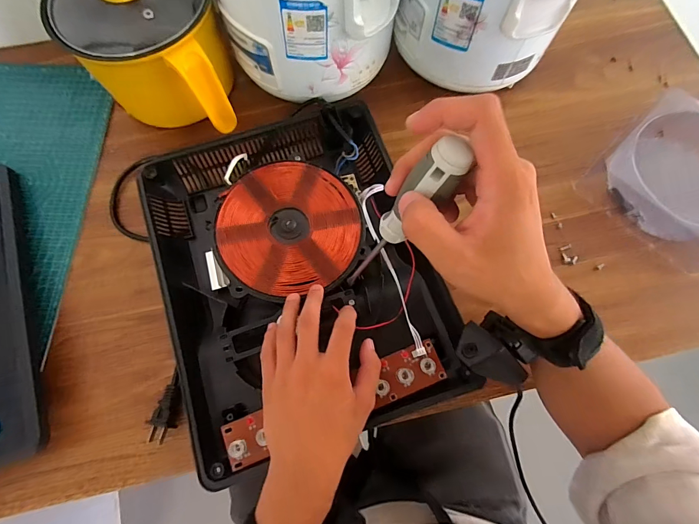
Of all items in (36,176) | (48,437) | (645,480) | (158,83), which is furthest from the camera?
(36,176)

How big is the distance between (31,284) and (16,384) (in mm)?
112

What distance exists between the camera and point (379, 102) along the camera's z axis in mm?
503

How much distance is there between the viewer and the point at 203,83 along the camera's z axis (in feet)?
1.273

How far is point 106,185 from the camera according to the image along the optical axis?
44.2 cm

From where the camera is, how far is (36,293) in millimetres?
400

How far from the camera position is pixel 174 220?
0.408m

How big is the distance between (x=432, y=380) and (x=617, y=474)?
15.4cm

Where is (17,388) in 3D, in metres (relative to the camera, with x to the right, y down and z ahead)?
(-0.328, 0.126, 0.350)

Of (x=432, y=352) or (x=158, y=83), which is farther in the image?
(x=158, y=83)

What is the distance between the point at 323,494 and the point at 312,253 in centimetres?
21.4

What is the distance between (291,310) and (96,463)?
25.7cm

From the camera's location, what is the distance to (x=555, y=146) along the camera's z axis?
48.9 cm

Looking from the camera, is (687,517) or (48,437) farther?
(48,437)

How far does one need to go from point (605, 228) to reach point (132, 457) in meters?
0.592

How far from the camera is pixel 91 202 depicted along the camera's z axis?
0.438 meters

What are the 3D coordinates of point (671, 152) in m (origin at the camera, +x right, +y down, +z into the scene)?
(0.439, -0.150, 0.489)

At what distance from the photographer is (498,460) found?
490 mm

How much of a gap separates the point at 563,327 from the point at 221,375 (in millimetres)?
315

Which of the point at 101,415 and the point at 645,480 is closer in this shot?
the point at 645,480

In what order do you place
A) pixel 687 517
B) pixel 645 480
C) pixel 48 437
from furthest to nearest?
pixel 48 437 > pixel 645 480 > pixel 687 517

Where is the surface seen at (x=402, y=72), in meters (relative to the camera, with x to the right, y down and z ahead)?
(0.072, -0.261, 0.489)

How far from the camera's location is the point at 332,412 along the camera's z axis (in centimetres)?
29.0
